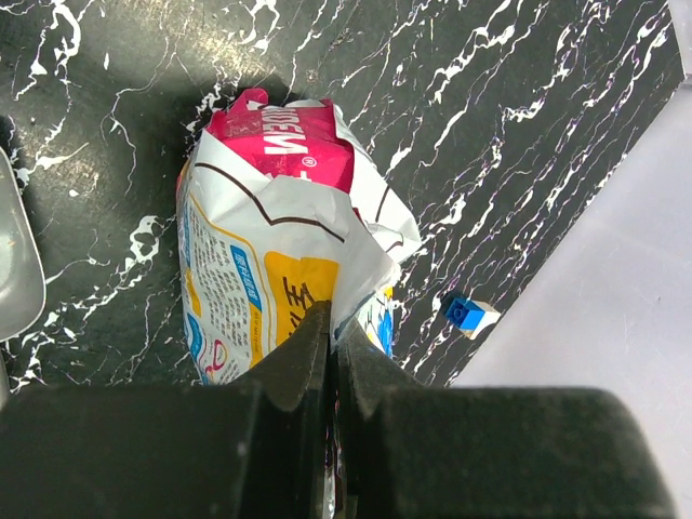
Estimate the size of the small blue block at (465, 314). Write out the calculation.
Actual size: about 4.5 cm
Edges: (451, 305), (478, 323)
Size in the image = sqrt((478 - 451)^2 + (323 - 305)^2) = 32 px
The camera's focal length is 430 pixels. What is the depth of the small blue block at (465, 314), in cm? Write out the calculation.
Distance from the camera = focal length * actual size / size in the image = 430 * 4.5 / 32 = 60.5 cm
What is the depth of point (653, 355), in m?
0.570
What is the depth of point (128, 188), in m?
0.321
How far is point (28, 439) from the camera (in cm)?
3.2
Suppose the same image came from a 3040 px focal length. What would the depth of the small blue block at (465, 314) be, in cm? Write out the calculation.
Distance from the camera = focal length * actual size / size in the image = 3040 * 4.5 / 32 = 427.5 cm
